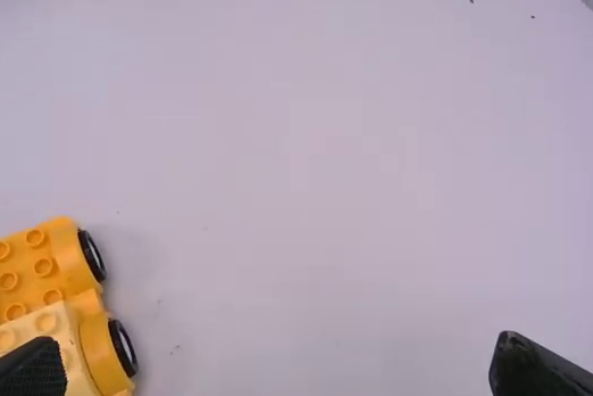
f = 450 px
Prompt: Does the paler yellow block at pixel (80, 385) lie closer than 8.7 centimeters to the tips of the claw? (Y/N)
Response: N

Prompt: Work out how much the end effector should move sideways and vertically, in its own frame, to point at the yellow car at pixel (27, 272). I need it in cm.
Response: 11.3 centimeters left / 4.7 centimeters down

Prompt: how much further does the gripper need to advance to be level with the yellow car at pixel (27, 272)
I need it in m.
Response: 0.096 meters

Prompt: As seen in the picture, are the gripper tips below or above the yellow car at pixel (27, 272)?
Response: below

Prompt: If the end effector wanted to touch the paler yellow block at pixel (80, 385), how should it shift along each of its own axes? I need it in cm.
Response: 7.5 centimeters left / 6.7 centimeters down / 5.1 centimeters forward

